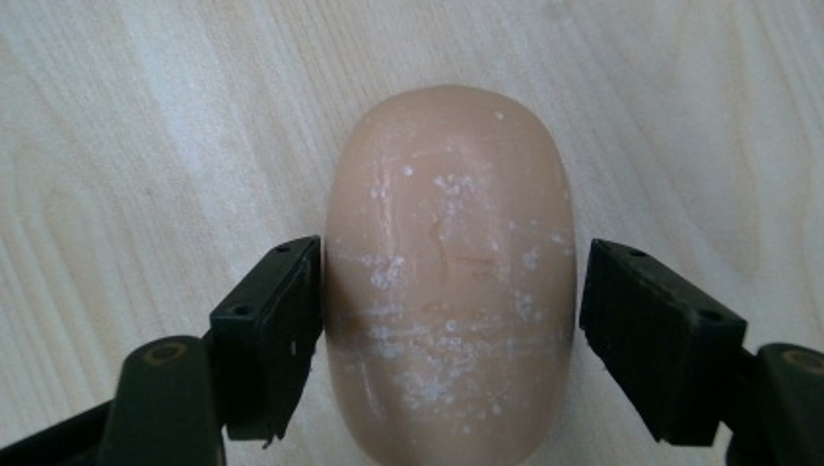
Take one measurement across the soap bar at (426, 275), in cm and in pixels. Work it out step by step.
Physical size ≈ 4.8 cm
Edges: (325, 275), (574, 275)
Size in pixels = 574 - 325 = 249 px
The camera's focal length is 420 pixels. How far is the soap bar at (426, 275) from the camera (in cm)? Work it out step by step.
Distance from the camera = focal length × physical size / size in pixels = 420 × 4.8 / 249 = 8.1 cm
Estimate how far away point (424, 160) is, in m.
0.08
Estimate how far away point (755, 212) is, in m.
0.12
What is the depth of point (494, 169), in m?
0.08
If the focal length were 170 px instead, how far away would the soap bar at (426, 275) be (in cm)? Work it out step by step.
Distance from the camera = focal length × physical size / size in pixels = 170 × 4.8 / 249 = 3.3 cm
